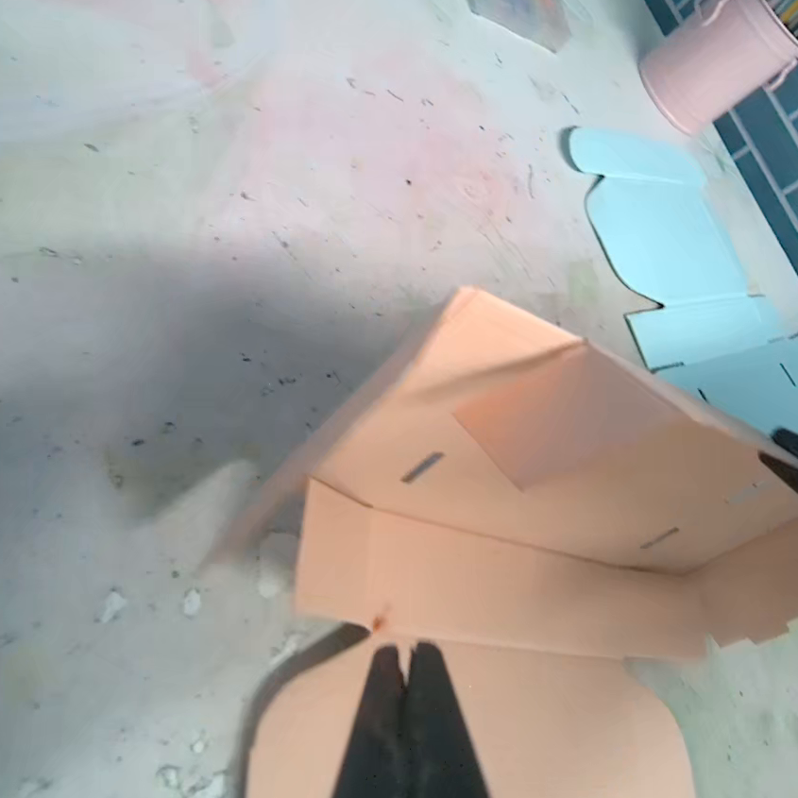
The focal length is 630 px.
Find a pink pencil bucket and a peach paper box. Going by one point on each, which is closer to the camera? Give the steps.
Pink pencil bucket: at (731, 51), depth ≈ 57.5 cm
Peach paper box: at (549, 519), depth ≈ 25.3 cm
Depths: 25.3 < 57.5
Closer to the camera: peach paper box
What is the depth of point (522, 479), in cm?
22.1
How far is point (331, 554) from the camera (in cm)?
20.5
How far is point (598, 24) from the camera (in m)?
0.629
